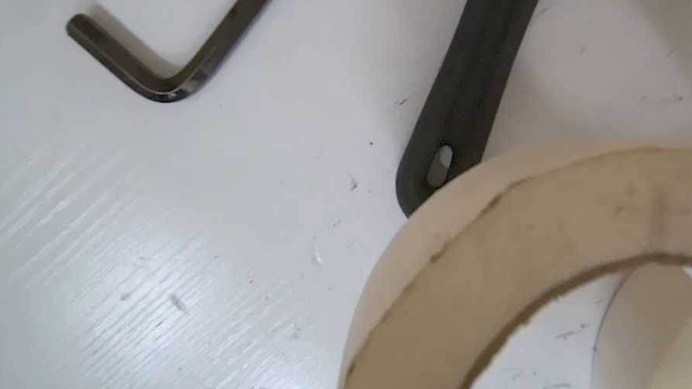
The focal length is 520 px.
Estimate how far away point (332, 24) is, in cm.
18.2
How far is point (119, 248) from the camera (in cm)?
18.7
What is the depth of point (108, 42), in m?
0.174
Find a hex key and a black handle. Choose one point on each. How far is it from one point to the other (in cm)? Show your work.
Hex key: pixel (157, 87), depth ~ 17.5 cm
Black handle: pixel (450, 135), depth ~ 17.5 cm
Difference in the image plane ~ 10.0 cm
Depth difference = 17.5 - 17.5 = 0.0 cm
Total distance = sqrt(difference in the image plane**2 + depth difference**2) = sqrt(10.0**2 + 0.0**2) = 10.0 cm
